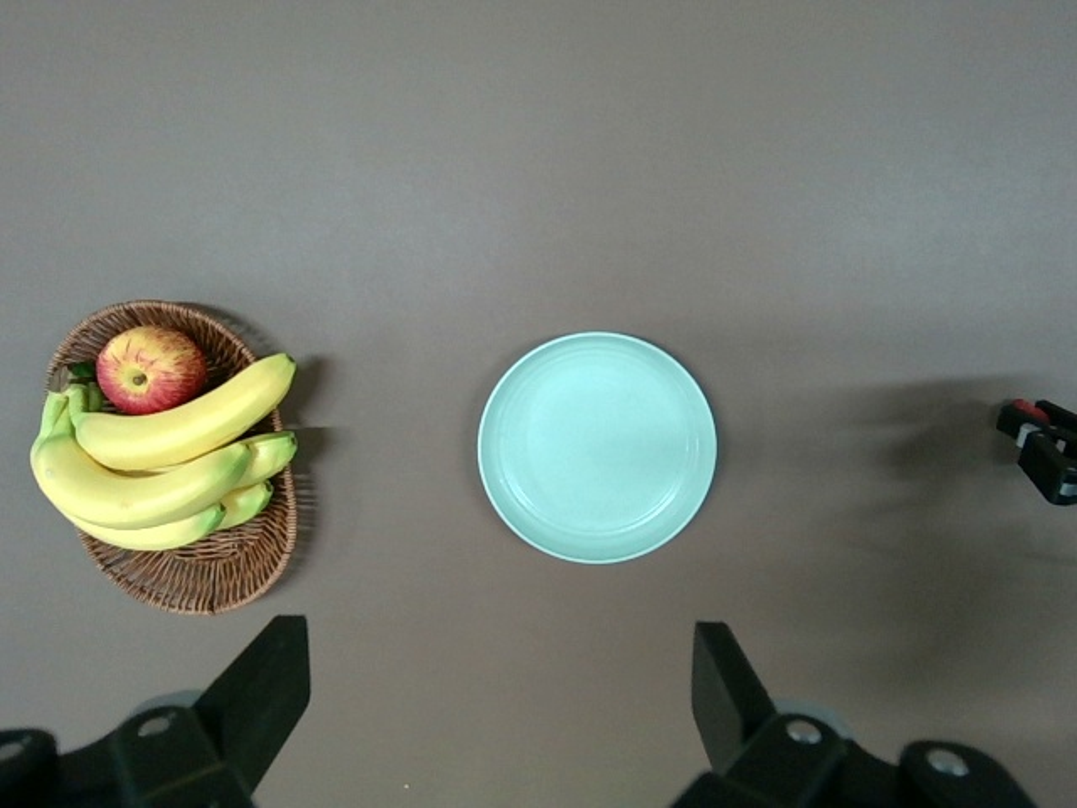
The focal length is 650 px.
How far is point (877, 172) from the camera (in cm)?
51.5
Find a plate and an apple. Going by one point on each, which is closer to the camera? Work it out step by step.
Plate: pixel (596, 430), depth ~ 56.2 cm
Apple: pixel (152, 366), depth ~ 50.3 cm
Depths: 50.3 < 56.2
Closer: apple
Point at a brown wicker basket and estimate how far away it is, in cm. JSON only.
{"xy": [219, 573], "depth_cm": 59.5}
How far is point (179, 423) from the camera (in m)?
0.496
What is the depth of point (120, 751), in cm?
9.7
